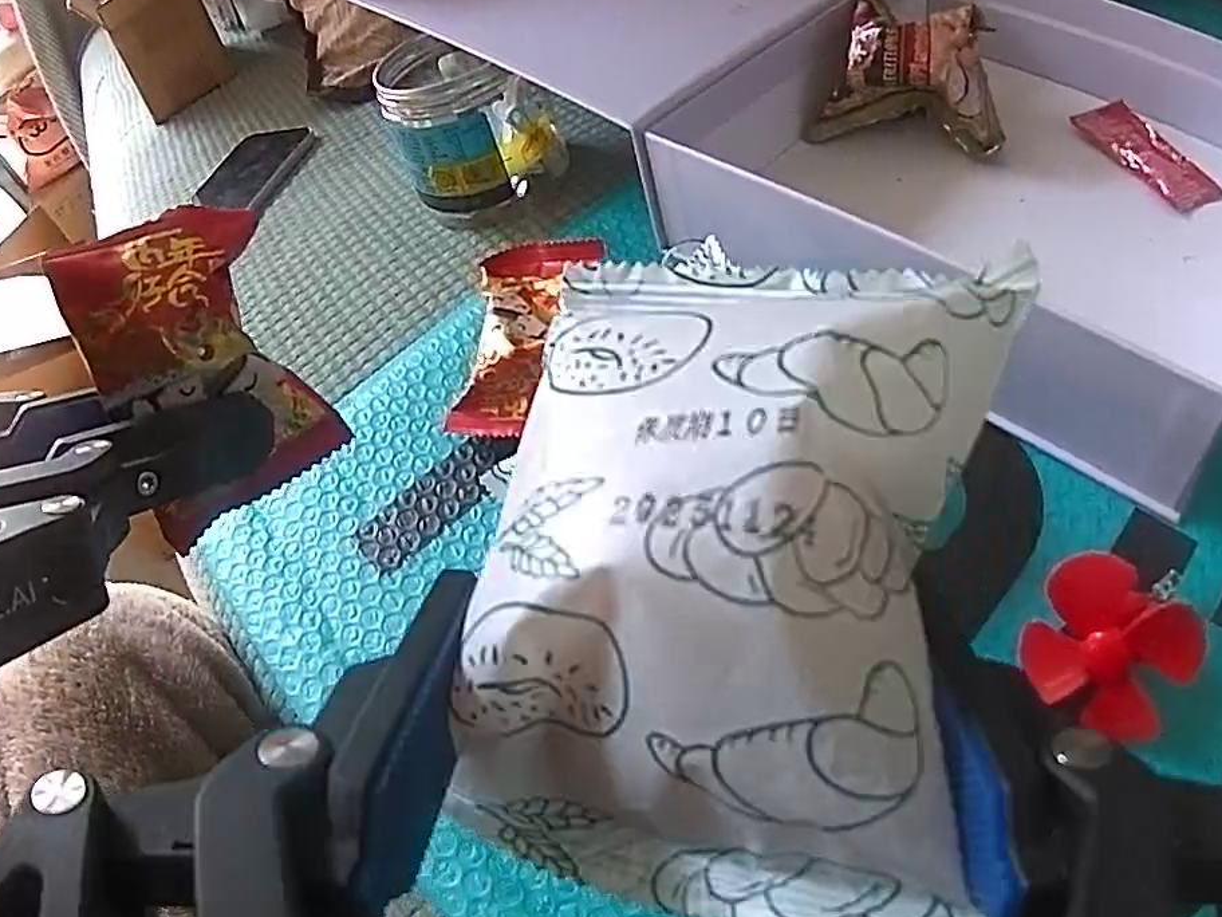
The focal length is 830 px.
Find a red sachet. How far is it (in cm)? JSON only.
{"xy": [521, 280], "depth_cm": 30.3}
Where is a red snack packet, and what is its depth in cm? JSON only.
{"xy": [1116, 129], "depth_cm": 34.3}
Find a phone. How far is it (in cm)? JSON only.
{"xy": [260, 165], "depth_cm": 46.9}
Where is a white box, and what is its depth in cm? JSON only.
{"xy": [685, 8], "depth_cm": 34.5}
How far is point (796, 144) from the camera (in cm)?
37.3
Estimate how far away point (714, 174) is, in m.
0.283
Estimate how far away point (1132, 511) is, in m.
0.230
